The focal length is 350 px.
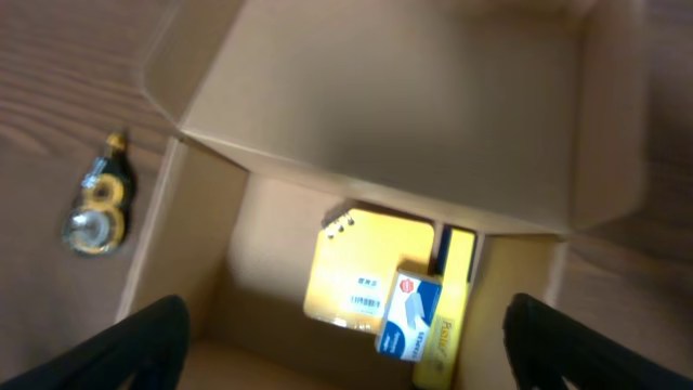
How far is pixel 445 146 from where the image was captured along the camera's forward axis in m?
0.172

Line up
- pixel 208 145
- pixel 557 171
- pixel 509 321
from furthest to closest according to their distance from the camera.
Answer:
pixel 208 145 → pixel 557 171 → pixel 509 321

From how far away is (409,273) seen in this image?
0.753ft

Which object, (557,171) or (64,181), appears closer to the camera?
(557,171)

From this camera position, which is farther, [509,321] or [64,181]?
[64,181]

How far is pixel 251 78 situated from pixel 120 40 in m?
0.185

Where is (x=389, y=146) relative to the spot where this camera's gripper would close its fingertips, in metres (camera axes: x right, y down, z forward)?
(0.023, -0.058, 0.079)

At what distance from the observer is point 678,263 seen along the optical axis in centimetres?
24.5

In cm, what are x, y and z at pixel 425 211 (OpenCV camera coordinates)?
(5.0, 1.1, 21.7)

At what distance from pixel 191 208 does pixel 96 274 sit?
140mm

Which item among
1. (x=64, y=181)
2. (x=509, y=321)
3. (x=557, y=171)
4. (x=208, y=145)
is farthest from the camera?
(x=64, y=181)

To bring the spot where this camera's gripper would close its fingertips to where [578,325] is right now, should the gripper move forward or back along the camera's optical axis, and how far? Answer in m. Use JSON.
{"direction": "back", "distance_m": 0.021}

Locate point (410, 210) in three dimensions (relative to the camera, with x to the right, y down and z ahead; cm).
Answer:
(4.4, 1.1, 23.1)

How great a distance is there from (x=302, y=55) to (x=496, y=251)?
16.7 cm

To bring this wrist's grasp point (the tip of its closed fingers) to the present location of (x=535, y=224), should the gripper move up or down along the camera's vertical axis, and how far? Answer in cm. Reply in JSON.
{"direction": "up", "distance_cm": 2.1}

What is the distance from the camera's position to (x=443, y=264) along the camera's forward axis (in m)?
0.237

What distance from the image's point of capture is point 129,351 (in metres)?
0.071

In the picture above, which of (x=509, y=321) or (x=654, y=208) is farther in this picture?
(x=654, y=208)

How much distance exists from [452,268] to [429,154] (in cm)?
9.8

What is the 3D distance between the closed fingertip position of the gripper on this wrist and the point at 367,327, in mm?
153

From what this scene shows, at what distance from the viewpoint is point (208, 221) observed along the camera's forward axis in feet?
0.739

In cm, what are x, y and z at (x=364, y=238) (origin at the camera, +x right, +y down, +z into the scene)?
(1.4, 3.1, 24.1)

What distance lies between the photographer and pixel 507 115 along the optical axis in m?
0.176

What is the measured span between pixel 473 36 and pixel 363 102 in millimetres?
74

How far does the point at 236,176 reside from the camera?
0.251m

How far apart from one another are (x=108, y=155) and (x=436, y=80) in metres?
0.248

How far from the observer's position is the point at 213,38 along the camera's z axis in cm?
18.9
